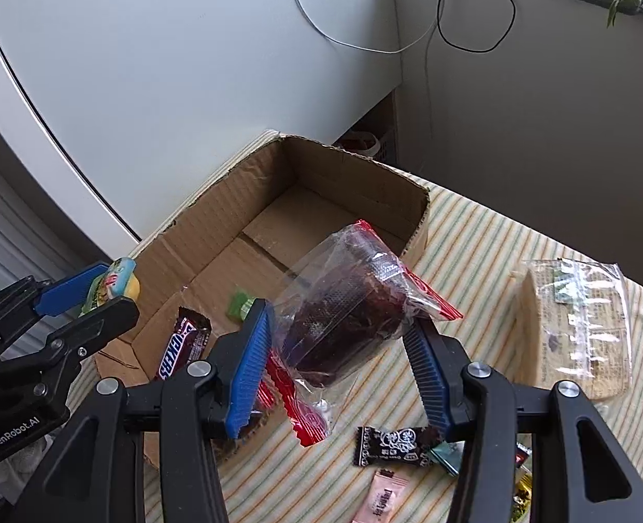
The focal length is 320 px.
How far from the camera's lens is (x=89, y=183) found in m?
0.268

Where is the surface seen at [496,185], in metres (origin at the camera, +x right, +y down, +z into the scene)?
(0.412, -0.171, 0.656)

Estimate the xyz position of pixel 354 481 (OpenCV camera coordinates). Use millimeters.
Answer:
(20, 149, 177)

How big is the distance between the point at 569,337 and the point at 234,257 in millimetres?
283

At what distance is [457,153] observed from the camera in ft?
2.188

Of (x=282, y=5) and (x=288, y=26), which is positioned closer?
(x=282, y=5)

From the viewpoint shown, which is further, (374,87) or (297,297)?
(374,87)

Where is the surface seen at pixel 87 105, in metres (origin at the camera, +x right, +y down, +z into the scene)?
(-0.234, -0.144, 0.224)

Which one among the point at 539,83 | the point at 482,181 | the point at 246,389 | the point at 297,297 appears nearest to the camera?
the point at 246,389

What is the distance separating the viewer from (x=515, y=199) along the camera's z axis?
0.643 meters

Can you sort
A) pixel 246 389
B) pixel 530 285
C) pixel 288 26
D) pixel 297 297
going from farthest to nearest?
1. pixel 288 26
2. pixel 530 285
3. pixel 297 297
4. pixel 246 389

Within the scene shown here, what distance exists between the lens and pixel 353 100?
0.542 meters

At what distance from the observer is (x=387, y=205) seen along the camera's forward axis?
9.95 inches

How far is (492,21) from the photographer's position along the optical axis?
0.376 meters

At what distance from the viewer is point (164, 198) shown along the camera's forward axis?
0.355m

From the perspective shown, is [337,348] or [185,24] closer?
[337,348]

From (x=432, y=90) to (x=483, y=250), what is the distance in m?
0.499

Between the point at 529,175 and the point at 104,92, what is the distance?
74.9cm

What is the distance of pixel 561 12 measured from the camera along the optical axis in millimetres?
275

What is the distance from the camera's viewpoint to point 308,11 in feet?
1.173

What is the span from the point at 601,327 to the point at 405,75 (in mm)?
640

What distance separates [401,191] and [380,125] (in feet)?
1.940

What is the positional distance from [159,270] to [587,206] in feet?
2.494
